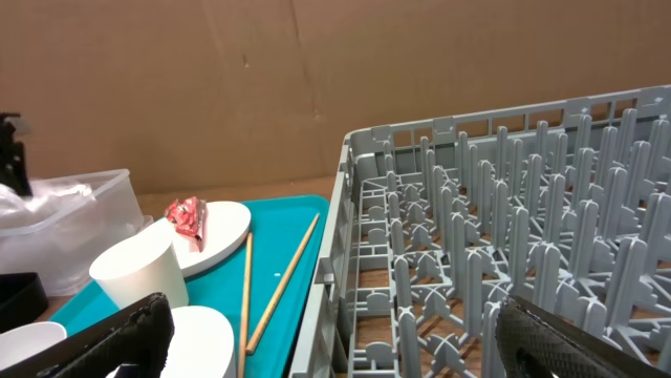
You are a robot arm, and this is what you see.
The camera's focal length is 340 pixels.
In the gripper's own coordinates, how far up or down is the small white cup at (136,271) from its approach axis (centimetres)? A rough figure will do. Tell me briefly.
It's 13 centimetres down in the gripper's frame.

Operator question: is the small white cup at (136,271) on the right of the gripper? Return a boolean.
False

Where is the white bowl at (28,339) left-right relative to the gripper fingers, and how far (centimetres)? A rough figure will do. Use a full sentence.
The lateral offset of the white bowl at (28,339) from the gripper fingertips is 30 centimetres to the left.

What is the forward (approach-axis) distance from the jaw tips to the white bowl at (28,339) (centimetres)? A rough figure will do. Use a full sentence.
Looking down the gripper's axis, the fingertips are behind the white bowl at (28,339) by 16 centimetres.

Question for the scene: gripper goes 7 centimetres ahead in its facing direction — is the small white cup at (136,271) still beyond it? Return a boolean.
True

